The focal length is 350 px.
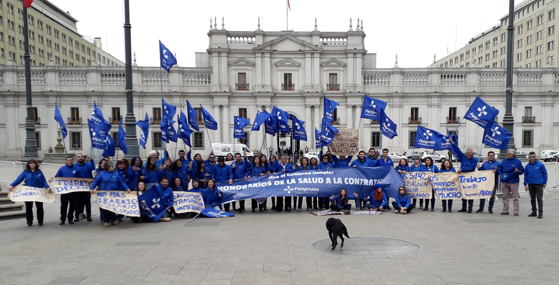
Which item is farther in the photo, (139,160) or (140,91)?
(140,91)

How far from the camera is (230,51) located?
136 ft

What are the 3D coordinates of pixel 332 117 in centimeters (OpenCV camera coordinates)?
(194, -90, 1282)

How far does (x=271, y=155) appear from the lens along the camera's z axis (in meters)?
11.6

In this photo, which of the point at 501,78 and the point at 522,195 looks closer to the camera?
the point at 522,195

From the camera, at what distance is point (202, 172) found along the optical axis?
34.7 feet

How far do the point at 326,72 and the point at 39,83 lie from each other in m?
33.4

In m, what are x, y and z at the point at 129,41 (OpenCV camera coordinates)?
(-4.86, -3.27, 11.29)

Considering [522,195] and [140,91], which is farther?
[140,91]

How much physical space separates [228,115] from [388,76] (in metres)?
20.0

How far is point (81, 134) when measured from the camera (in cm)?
4069

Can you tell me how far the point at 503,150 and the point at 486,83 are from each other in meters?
35.3

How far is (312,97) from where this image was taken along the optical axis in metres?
42.0

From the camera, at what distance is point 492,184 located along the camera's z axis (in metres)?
10.1

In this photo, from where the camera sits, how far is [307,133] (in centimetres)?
4266

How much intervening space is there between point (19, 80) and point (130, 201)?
1634 inches

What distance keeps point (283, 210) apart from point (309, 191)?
1.13 meters

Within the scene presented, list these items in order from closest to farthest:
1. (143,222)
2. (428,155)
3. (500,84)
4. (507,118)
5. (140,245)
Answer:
(140,245), (143,222), (507,118), (428,155), (500,84)

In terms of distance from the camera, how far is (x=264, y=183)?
10430 millimetres

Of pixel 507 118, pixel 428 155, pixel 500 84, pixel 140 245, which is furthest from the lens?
pixel 500 84

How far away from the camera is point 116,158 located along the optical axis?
9.47 m

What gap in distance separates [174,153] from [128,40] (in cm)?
3423

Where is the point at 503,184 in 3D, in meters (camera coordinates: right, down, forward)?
(6.48, 1.21, 10.04)
